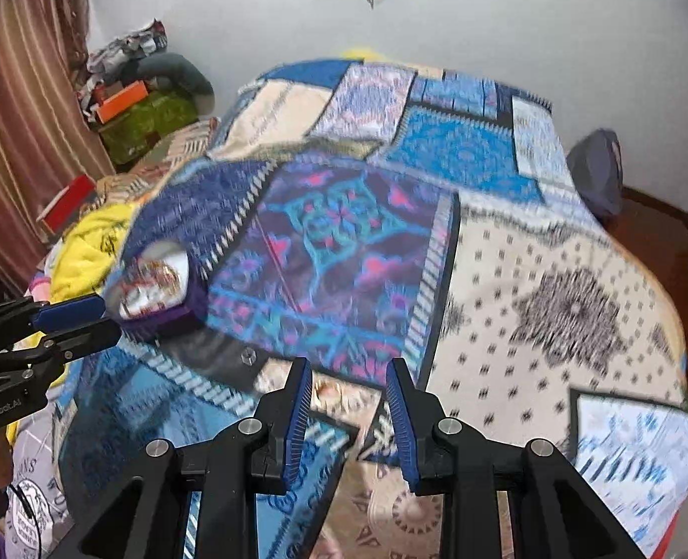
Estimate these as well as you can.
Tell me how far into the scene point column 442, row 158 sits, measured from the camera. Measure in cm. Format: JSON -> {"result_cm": 47.3}
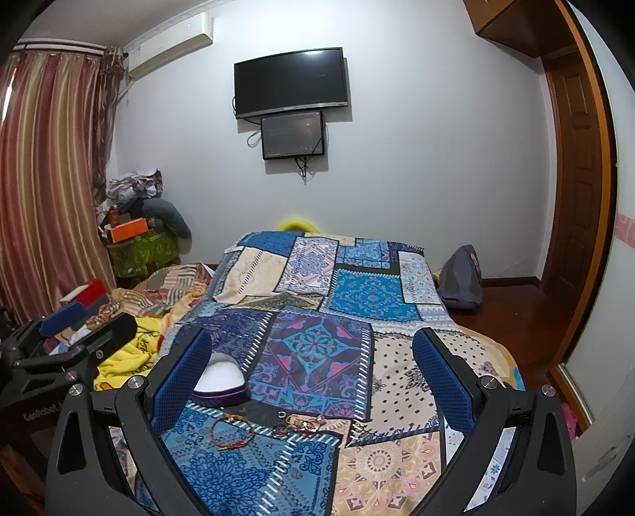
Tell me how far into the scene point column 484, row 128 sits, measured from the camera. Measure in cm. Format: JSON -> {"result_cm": 118.1}
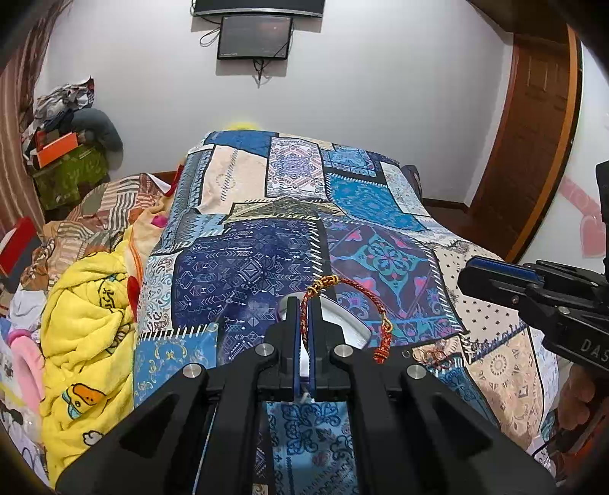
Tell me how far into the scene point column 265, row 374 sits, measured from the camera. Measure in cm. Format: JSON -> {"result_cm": 7.1}
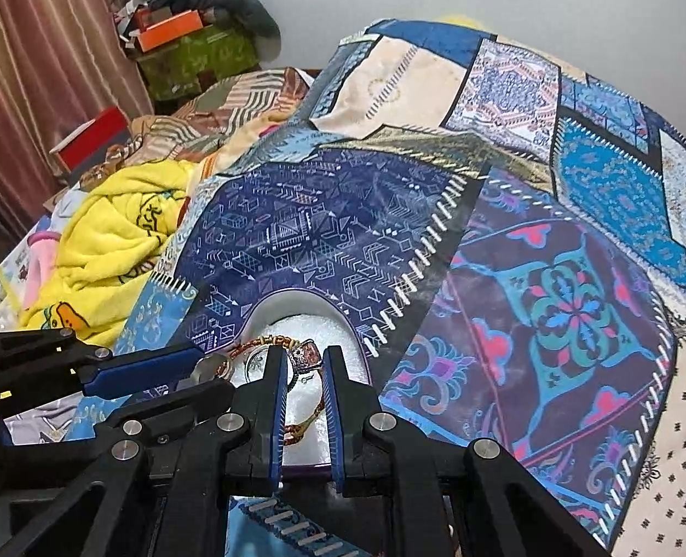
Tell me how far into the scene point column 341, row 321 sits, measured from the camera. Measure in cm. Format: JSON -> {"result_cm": 17.4}
